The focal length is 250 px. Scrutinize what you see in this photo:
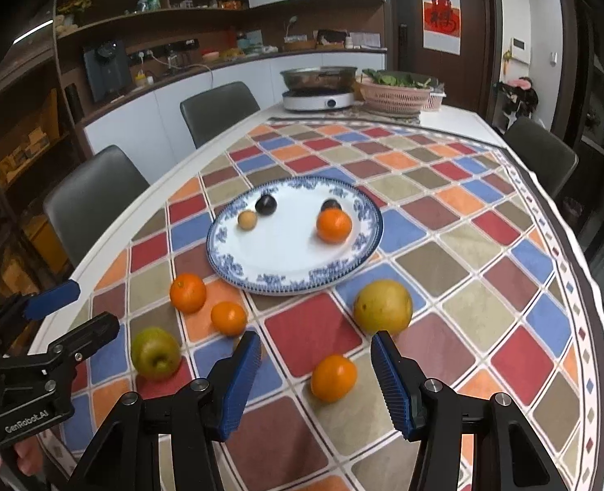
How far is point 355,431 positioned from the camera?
14.6 centimetres

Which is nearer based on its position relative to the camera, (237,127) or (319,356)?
(319,356)

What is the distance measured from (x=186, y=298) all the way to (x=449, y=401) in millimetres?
231

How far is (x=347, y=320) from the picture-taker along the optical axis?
0.715ft

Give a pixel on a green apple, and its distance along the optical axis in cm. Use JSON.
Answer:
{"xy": [155, 351], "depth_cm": 17.1}

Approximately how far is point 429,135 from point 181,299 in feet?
2.121

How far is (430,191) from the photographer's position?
1.170ft

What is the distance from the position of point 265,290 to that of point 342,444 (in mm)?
153

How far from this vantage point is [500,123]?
1424 millimetres

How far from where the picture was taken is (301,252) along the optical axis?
28.2 cm

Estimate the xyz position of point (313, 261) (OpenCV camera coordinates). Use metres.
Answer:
(0.012, 0.017, 0.270)

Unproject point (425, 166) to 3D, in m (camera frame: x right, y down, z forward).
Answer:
(0.229, -0.153, 0.418)

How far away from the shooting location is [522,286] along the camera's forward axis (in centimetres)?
21.0

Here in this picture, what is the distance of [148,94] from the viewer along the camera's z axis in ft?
2.705

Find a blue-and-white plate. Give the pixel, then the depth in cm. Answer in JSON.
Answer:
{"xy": [288, 288], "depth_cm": 23.6}

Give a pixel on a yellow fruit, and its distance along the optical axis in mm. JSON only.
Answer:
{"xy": [383, 306], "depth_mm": 177}

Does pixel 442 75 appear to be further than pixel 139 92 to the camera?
Yes

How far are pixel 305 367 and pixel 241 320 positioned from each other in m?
0.069

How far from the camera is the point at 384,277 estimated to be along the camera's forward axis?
247mm

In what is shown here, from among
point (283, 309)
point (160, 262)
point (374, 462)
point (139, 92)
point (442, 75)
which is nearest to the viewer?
point (374, 462)
